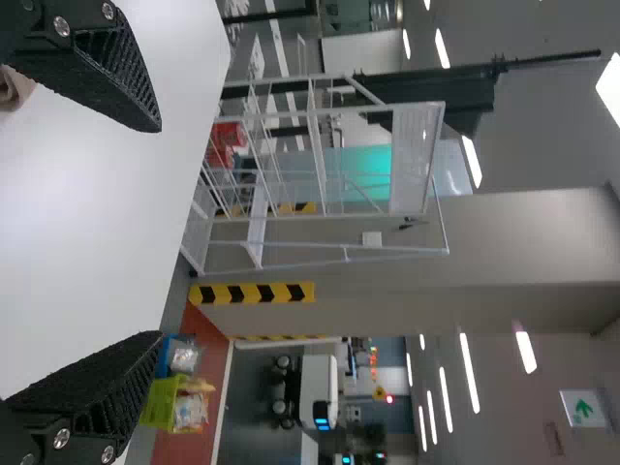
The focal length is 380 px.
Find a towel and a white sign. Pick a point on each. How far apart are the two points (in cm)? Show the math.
Towel: at (15, 86), depth ≈ 28.9 cm
White sign: at (582, 404), depth ≈ 257.6 cm
Gap in the image plane ≈ 243.2 cm
Depth gap = 257.6 - 28.9 = 228.7 cm
Distance = sqrt(gap in the image plane^2 + depth gap^2) = sqrt(243.2^2 + 228.7^2) = 333.8 cm
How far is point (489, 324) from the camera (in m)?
2.61
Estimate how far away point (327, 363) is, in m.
4.41
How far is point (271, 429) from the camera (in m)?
4.27
